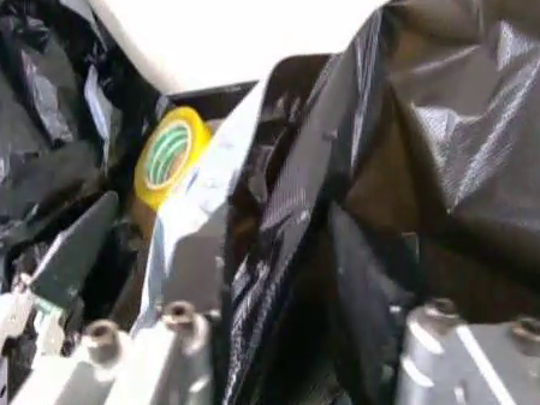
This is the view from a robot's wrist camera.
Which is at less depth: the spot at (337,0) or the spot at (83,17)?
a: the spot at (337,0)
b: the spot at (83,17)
a: the spot at (337,0)
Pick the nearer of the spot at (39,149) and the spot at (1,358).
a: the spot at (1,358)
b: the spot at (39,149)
a: the spot at (1,358)
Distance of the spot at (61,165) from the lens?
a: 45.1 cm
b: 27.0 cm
a: 45.1 cm
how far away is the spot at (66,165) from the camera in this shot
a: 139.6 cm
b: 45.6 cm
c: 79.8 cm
b: 45.6 cm
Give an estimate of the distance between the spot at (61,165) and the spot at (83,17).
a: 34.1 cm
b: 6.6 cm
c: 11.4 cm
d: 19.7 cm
d: 19.7 cm
